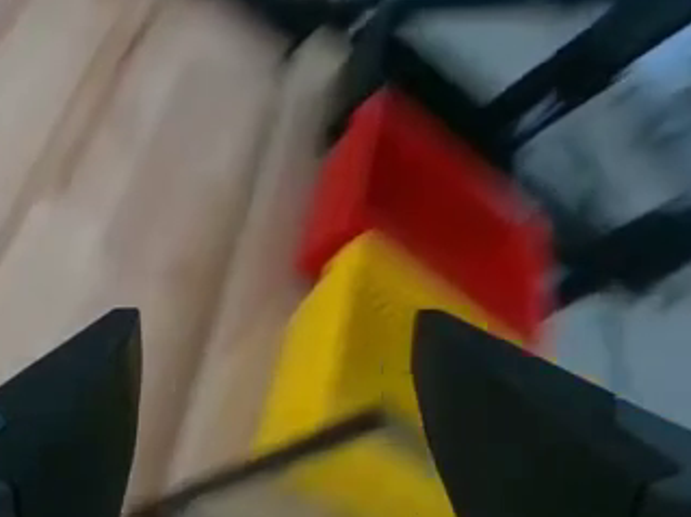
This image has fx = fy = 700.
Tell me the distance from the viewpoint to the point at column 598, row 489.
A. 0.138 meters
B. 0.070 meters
B
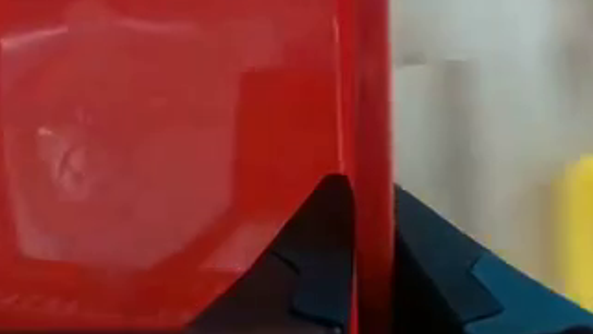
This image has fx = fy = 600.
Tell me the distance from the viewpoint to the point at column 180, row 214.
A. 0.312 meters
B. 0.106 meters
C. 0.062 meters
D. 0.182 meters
D
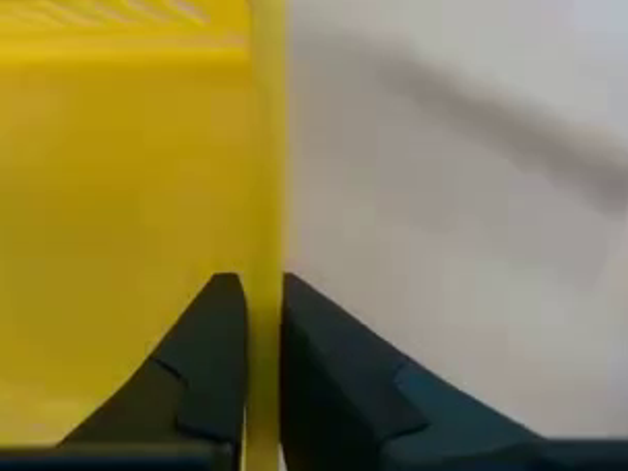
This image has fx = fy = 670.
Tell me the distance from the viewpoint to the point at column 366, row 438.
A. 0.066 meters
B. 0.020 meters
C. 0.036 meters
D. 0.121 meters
A
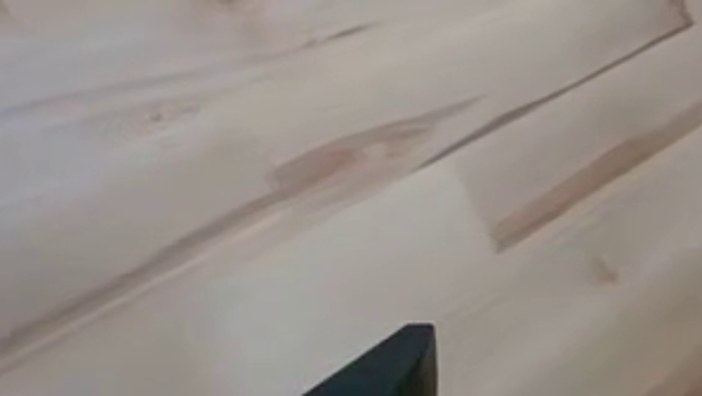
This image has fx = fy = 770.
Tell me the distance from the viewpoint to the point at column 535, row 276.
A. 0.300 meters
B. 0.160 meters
A
